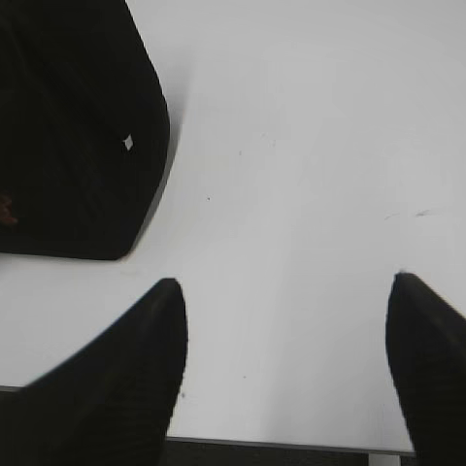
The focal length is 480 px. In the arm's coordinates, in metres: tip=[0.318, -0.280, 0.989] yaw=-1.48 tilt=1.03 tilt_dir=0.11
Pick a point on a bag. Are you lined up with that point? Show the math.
Bag: at (76, 126)
Where the gripper would land if lowered straight down: (294, 455)
Gap right in the picture ≈ -0.136 m
Gap up in the picture ≈ 0.176 m
Picture right, in the arm's axes = (cos(yaw), sin(yaw)) = (cos(-1.48), sin(-1.48)) = (0.091, -0.996)
Picture up, in the arm's axes = (-sin(yaw), cos(yaw)) = (0.996, 0.091)
Move = gap right × picture right + gap up × picture up = -0.136 × (0.091, -0.996) + 0.176 × (0.996, 0.091) = (0.163, 0.151) m
Target = tip + move = (0.318, -0.280) + (0.163, 0.151) = (0.481, -0.129) m
Length of the move = √(0.163² + 0.151²) = 0.222 m
Lined up (within 0.02 m)? 0.222 ≥ 0.02, so no
